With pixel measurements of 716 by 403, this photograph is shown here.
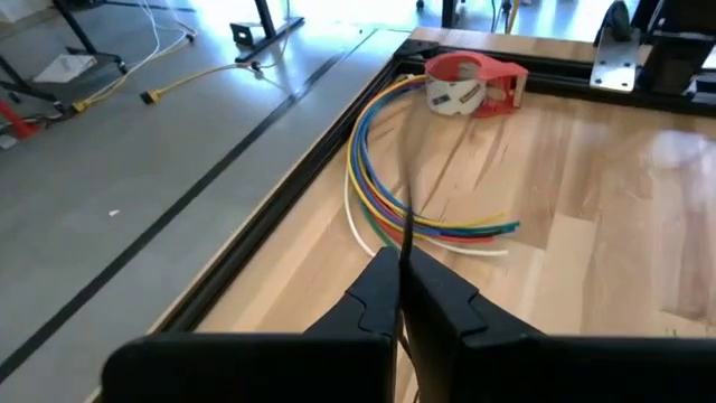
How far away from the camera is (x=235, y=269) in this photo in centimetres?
36.7

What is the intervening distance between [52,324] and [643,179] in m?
1.751

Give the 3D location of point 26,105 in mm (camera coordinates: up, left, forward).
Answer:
(673, 2271, 2429)

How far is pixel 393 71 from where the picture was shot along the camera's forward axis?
0.584 m

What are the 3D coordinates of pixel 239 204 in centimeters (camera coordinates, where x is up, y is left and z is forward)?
(0.4, 53.9, 160.6)

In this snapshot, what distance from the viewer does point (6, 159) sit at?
206.6 centimetres

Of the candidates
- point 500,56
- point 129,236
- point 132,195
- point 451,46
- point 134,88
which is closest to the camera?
point 500,56

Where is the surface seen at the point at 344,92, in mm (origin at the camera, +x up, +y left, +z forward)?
(673, 103, 2159)

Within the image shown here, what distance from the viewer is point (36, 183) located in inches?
74.12

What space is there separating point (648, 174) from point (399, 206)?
0.278 metres

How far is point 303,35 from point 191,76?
885 millimetres

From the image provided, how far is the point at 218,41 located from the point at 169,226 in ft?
6.258

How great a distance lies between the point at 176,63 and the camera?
267.3 cm

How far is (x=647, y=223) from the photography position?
1.164 feet

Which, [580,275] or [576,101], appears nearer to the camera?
[580,275]

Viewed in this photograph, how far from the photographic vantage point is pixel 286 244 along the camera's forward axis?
388mm

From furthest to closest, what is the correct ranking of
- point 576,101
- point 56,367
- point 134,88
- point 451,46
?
point 134,88, point 56,367, point 451,46, point 576,101

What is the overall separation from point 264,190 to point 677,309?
1.530 metres

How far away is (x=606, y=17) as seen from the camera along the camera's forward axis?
1.931 ft

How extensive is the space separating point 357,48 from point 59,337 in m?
2.256

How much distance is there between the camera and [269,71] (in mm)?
2434

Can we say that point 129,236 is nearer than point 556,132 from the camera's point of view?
No

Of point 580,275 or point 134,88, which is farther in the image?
point 134,88
